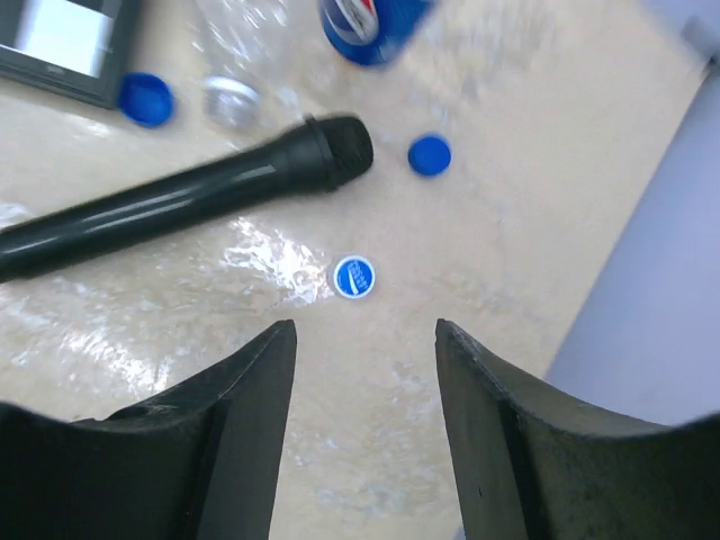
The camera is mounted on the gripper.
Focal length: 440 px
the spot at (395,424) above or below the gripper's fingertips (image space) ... below
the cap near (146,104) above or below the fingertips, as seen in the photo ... above
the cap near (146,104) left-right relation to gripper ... left
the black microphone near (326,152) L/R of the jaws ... left
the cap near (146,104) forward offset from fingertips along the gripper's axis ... 16.4 centimetres
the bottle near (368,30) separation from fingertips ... 14.6 centimetres
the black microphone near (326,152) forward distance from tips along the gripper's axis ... 13.9 centimetres
